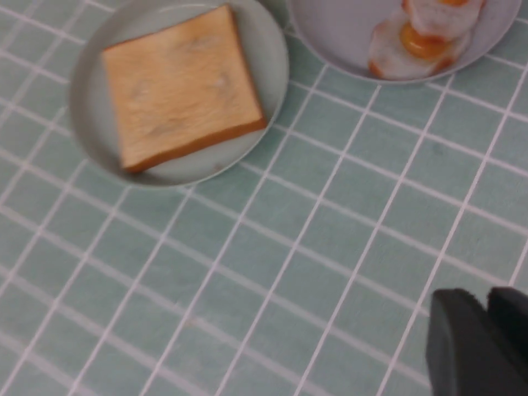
(1) how wide the top slice @ column 181, row 84 is? In centimetres, please. Roughly is fine.
Solution: 12 centimeters
(2) What's the depth of the fried egg @ column 408, row 56 in this frame? In centimetres, please. Roughly is fine.
Solution: 40 centimeters
